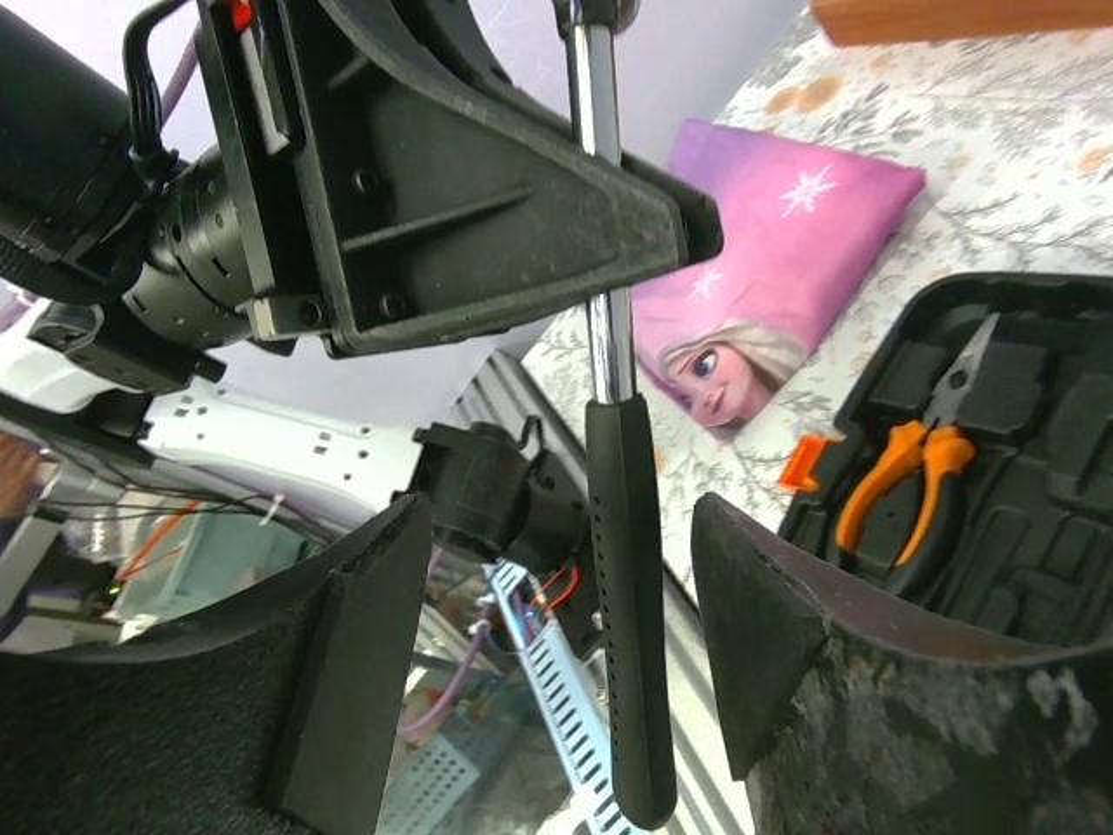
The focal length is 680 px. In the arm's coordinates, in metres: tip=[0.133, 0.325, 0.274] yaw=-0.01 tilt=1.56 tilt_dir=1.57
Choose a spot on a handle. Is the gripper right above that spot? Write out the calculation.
Handle: pixel (619, 439)
Spot straight below the gripper: (593, 527)
Gap right in the image ~ 0.017 m
Gap up in the image ~ 0.011 m
Image right, in the arm's axes = (cos(yaw), sin(yaw)) = (cos(-0.01), sin(-0.01)) = (1.000, -0.010)
Image up, in the arm's axes = (-sin(yaw), cos(yaw)) = (0.010, 1.000)
Move = gap right * image right + gap up * image up = 0.017 * (1.000, -0.010) + 0.011 * (0.010, 1.000) = (0.017, 0.011) m
New position = tip + move = (0.133, 0.325) + (0.017, 0.011) = (0.150, 0.336) m
Distance to move = sqrt(0.017**2 + 0.011**2) = 0.02025 m
Lined up (within 0.02 m)? 0.02025 >= 0.02, so no
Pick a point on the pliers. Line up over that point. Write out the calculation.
Pliers: pixel (929, 442)
Spot straight below the gripper: (593, 527)
Gap right in the image ~ 0.027 m
Gap up in the image ~ 0.133 m
Image right, in the arm's axes = (cos(yaw), sin(yaw)) = (cos(-0.01), sin(-0.01)) = (1.000, -0.010)
Image up, in the arm's axes = (-sin(yaw), cos(yaw)) = (0.010, 1.000)
Move = gap right * image right + gap up * image up = 0.027 * (1.000, -0.010) + 0.133 * (0.010, 1.000) = (0.028, 0.133) m
New position = tip + move = (0.133, 0.325) + (0.028, 0.133) = (0.161, 0.458) m
Distance to move = sqrt(0.028**2 + 0.133**2) = 0.136 m
Lined up to begin with (within 0.02 m)? 0.136 >= 0.02, so no
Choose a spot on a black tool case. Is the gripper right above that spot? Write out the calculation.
Black tool case: pixel (1026, 574)
Spot straight below the gripper: (593, 527)
Gap right in the image ~ 0.040 m
Gap up in the image ~ 0.057 m (as if seen from straight overhead; perspective puts the point's pixel below the landing spot)
Image right, in the arm's axes = (cos(yaw), sin(yaw)) = (cos(-0.01), sin(-0.01)) = (1.000, -0.010)
Image up, in the arm's axes = (-sin(yaw), cos(yaw)) = (0.010, 1.000)
Move = gap right * image right + gap up * image up = 0.040 * (1.000, -0.010) + 0.057 * (0.010, 1.000) = (0.041, 0.057) m
New position = tip + move = (0.133, 0.325) + (0.041, 0.057) = (0.174, 0.382) m
Distance to move = sqrt(0.041**2 + 0.057**2) = 0.070 m
Lined up (within 0.02 m)? 0.070 >= 0.02, so no
